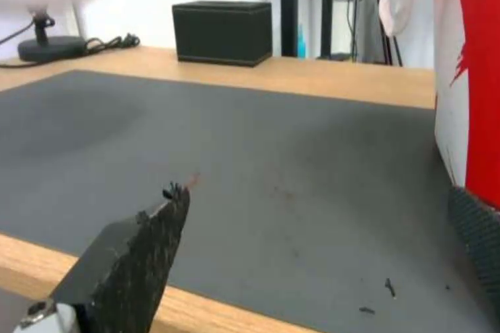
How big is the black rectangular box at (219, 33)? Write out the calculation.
Physical size ≈ 22.4 cm
Opposite edges: (175, 33), (271, 33)
Apparent size = 271 − 175 = 96 px
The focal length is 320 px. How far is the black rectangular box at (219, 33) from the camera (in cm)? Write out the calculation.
Depth = focal length × physical size / apparent size = 320 × 22.4 / 96 = 74.7 cm
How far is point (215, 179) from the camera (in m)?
0.356
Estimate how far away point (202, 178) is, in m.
0.356
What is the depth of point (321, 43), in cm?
148.1
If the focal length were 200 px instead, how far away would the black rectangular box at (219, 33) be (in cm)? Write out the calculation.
Depth = focal length × physical size / apparent size = 200 × 22.4 / 96 = 46.7 cm
